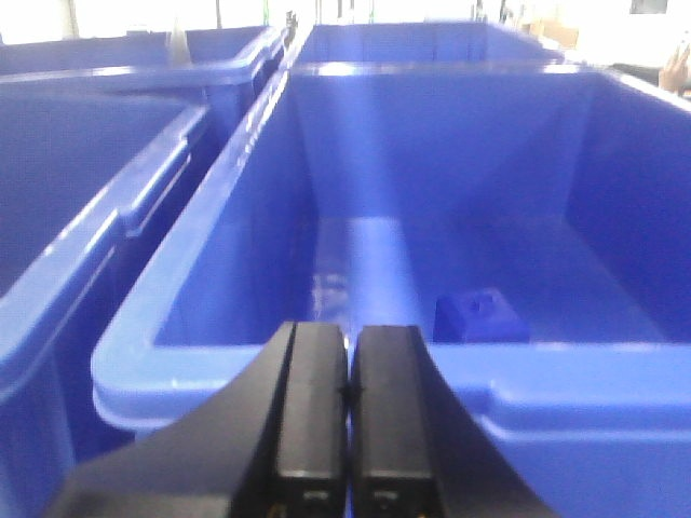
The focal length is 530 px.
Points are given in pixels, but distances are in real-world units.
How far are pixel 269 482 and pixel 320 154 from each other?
53.2cm

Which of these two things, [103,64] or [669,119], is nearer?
[669,119]

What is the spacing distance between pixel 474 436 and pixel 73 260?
0.192 m

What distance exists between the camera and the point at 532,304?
0.469 meters

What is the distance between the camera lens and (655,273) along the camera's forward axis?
438 mm

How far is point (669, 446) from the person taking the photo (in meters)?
0.152

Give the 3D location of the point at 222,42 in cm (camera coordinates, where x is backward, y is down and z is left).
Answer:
(-78.4, -28.3, 16.0)

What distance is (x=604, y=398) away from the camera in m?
0.149

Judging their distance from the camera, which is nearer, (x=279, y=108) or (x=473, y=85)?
(x=279, y=108)

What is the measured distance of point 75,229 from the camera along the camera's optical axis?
0.244 meters

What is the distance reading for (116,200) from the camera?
0.274 meters

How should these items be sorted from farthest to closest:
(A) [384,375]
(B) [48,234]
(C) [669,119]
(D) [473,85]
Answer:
(D) [473,85] → (B) [48,234] → (C) [669,119] → (A) [384,375]

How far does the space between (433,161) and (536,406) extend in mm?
466

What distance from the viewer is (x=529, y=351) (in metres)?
0.165

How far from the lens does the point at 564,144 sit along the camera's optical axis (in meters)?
0.583

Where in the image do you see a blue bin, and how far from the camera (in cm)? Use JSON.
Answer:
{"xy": [560, 372], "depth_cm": 15.7}

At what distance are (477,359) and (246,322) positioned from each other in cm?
17.7

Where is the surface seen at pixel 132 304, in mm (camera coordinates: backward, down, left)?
(-187, 24, 70)
